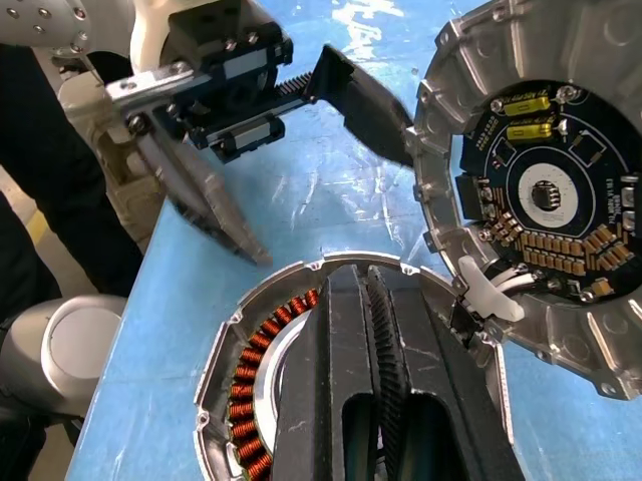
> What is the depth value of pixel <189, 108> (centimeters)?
The camera is 16.3 cm from pixel <189, 108>.
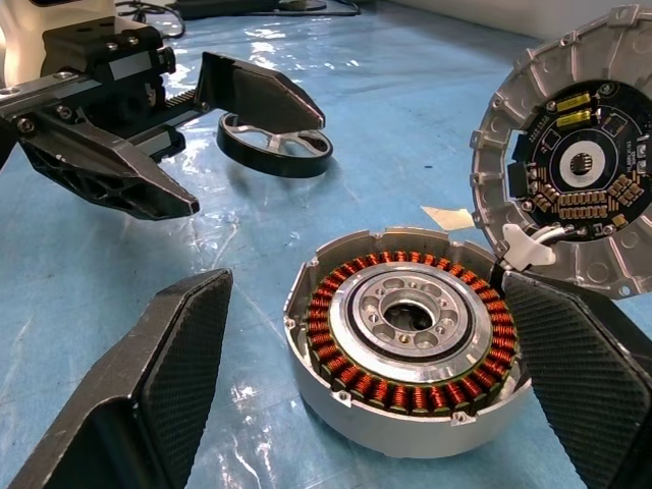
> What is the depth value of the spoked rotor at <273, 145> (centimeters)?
The camera is 28.1 cm from the spoked rotor at <273, 145>.
